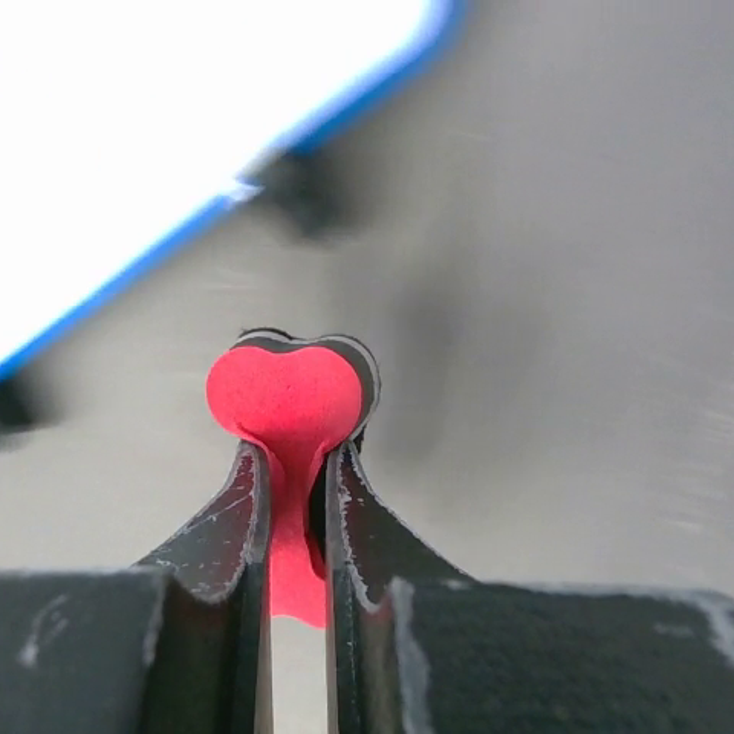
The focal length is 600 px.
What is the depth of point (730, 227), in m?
0.16
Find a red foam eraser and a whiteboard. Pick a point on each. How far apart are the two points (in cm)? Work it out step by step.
Red foam eraser: pixel (292, 404), depth: about 13.2 cm
Whiteboard: pixel (64, 191), depth: about 17.9 cm
Difference in the image plane: about 9.3 cm
Depth difference = 17.9 - 13.2 = 4.7 cm
Straight-line distance = sqrt(difference in the image plane^2 + depth difference^2) = sqrt(9.3^2 + 4.7^2) = 10.4 cm
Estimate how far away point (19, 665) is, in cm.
3.1
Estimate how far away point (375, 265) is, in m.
0.19
